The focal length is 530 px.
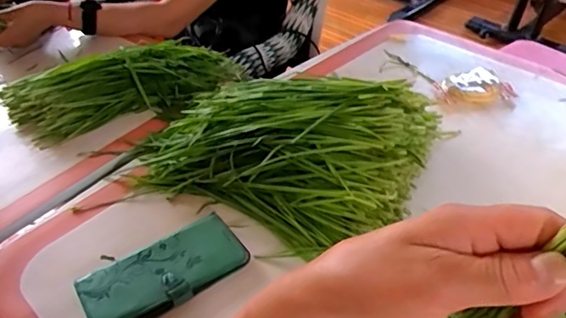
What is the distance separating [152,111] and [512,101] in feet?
1.66

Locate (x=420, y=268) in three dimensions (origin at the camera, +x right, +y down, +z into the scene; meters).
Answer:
(0.060, 0.048, 0.234)

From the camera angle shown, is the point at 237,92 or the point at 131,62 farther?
the point at 131,62

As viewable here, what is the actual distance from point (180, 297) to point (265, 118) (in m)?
0.21

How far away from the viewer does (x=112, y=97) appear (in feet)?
2.40

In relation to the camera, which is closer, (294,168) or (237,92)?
(294,168)

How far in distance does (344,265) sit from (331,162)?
0.29 meters

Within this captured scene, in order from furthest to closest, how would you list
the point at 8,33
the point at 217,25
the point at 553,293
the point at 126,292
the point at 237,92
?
the point at 217,25 > the point at 8,33 > the point at 237,92 > the point at 126,292 > the point at 553,293

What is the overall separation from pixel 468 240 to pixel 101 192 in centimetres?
49.1

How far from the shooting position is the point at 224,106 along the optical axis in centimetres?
63.5

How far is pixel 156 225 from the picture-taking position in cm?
58.3

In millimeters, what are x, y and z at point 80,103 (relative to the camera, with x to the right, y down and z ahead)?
(-278, -76, 711)

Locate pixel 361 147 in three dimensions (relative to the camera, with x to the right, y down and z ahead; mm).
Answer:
(81, -12, 554)

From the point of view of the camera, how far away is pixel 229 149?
589mm

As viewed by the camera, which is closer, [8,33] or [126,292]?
[126,292]

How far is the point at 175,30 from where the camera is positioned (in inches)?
39.44

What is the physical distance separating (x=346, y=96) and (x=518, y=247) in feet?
1.13

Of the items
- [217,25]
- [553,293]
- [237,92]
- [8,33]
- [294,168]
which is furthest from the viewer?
[217,25]

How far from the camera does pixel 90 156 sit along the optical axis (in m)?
0.68

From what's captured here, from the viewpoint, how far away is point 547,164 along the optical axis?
65.7cm

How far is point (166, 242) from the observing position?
0.55 m

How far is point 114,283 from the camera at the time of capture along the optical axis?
50.5 cm

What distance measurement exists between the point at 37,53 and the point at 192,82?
0.32 meters
